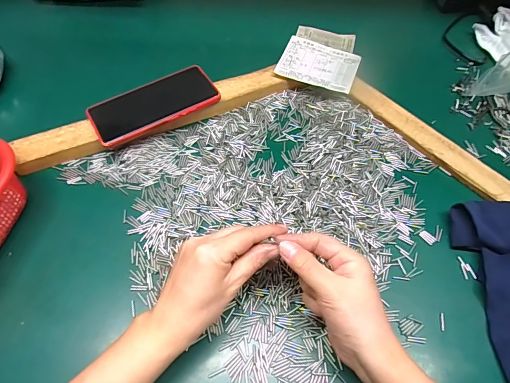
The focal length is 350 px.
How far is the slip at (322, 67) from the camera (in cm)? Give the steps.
Opposite edges: (281, 55), (354, 78)
Physical size ≈ 11.2 cm
Apparent size = √((354 − 281)² + (78 − 55)²) = 77 px
Depth = focal length × physical size ÷ apparent size = 350 × 11.2 ÷ 77 = 50.9 cm
